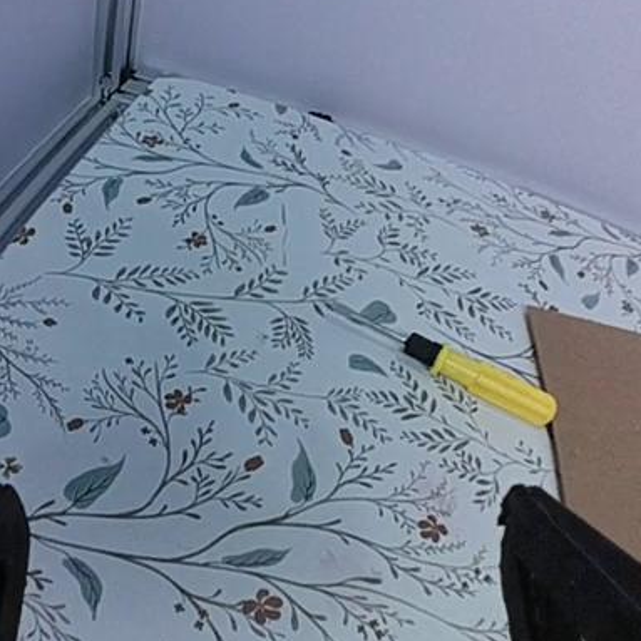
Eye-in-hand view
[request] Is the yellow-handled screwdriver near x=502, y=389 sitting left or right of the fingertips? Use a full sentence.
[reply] Relative to my fingers, the yellow-handled screwdriver near x=502, y=389 is on my right.
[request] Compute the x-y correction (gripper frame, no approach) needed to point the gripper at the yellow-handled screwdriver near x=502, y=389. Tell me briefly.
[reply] Move the gripper 13.5 cm right and 11.6 cm down.
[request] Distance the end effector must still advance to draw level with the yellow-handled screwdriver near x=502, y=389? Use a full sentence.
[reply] Along the gripper's pointing direction, the yellow-handled screwdriver near x=502, y=389 lies ahead of the fingertips by 16.7 cm.
